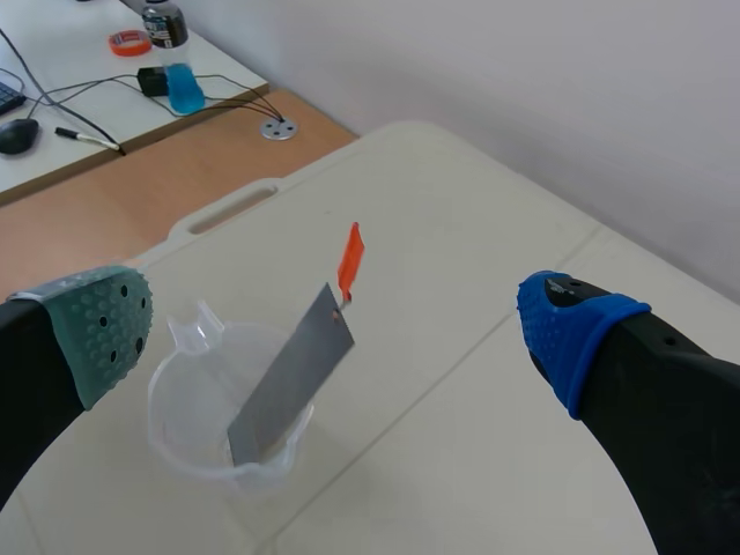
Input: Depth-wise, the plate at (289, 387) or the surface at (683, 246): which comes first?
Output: The plate at (289, 387).
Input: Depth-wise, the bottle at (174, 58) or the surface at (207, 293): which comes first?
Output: The surface at (207, 293).
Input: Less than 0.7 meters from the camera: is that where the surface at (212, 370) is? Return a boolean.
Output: True
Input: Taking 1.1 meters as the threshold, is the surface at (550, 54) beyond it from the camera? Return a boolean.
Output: False
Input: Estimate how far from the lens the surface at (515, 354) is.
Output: ~377 millimeters.
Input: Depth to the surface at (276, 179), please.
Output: ~492 millimeters.
